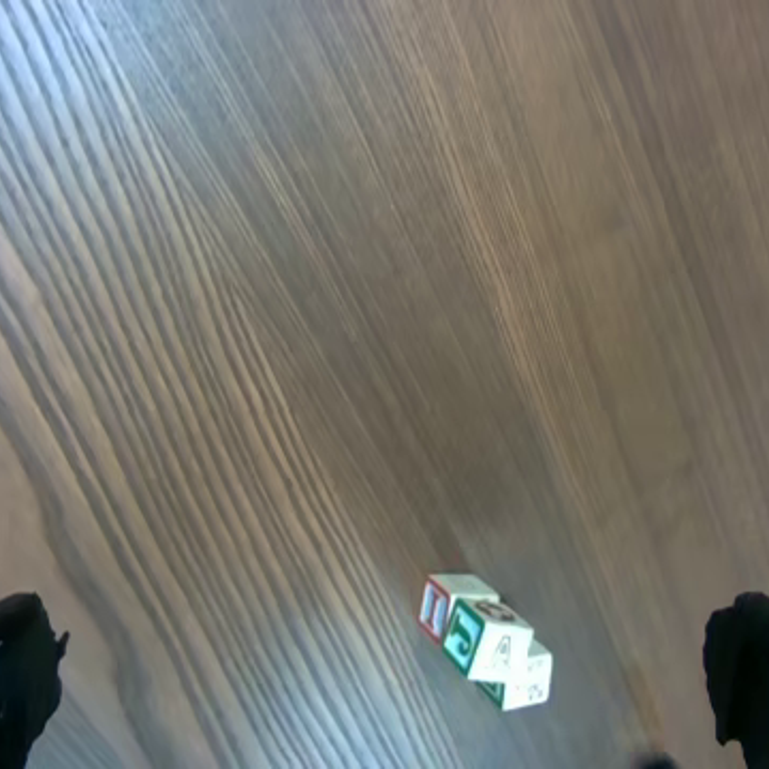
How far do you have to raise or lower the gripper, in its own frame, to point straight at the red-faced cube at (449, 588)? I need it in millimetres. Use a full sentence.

The TCP, moving up or down in the gripper frame to center on the red-faced cube at (449, 588), needs to go 185 millimetres down.

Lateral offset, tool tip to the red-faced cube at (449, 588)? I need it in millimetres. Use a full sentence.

The left/right gap between the gripper fingers and the red-faced cube at (449, 588) measures 31 millimetres to the right.

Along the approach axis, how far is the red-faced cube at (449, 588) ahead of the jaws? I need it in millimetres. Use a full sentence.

Projected onto the approach axis, the distance from the fingertips to the red-faced cube at (449, 588) comes to 211 millimetres.

